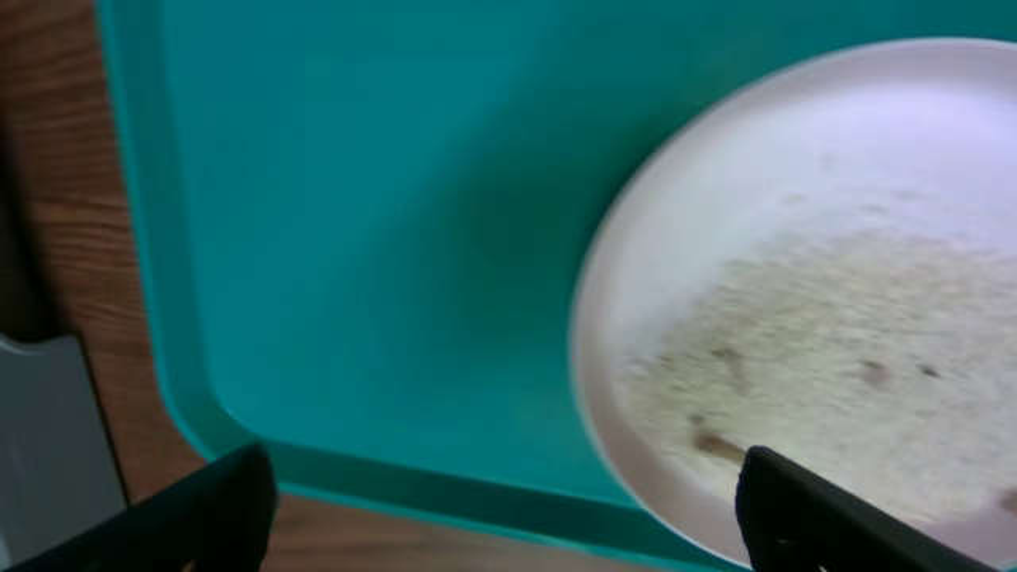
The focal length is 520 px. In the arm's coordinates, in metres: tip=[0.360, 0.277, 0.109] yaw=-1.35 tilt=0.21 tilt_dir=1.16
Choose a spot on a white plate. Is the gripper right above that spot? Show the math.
White plate: at (877, 127)
Where the gripper would land: (555, 287)
Offset right in the picture ≈ 0.101 m
Offset up in the picture ≈ 0.061 m
Picture right, in the arm's axes = (cos(yaw), sin(yaw)) = (cos(-1.35), sin(-1.35)) = (0.219, -0.976)
Picture up, in the arm's axes = (-sin(yaw), cos(yaw)) = (0.976, 0.219)
Move = offset right × picture right + offset up × picture up = 0.101 × (0.219, -0.976) + 0.061 × (0.976, 0.219) = (0.082, -0.085) m
New position = tip + move = (0.360, 0.277) + (0.082, -0.085) = (0.442, 0.192) m
Length of the move = √(0.082² + (-0.085)²) = 0.118 m
Lined up (within 0.02 m)? 0.118 ≥ 0.02, so no
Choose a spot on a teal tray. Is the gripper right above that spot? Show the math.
Teal tray: at (383, 148)
Where the gripper would land: (555, 287)
Offset right in the picture ≈ -0.069 m
Offset up in the picture ≈ 0.052 m
Picture right, in the arm's axes = (cos(yaw), sin(yaw)) = (cos(-1.35), sin(-1.35)) = (0.219, -0.976)
Picture up, in the arm's axes = (-sin(yaw), cos(yaw)) = (0.976, 0.219)
Move = offset right × picture right + offset up × picture up = -0.069 × (0.219, -0.976) + 0.052 × (0.976, 0.219) = (0.036, 0.079) m
New position = tip + move = (0.360, 0.277) + (0.036, 0.079) = (0.396, 0.356) m
Length of the move = √(0.036² + 0.079²) = 0.087 m
Lined up (within 0.02 m)? 0.087 ≥ 0.02, so no
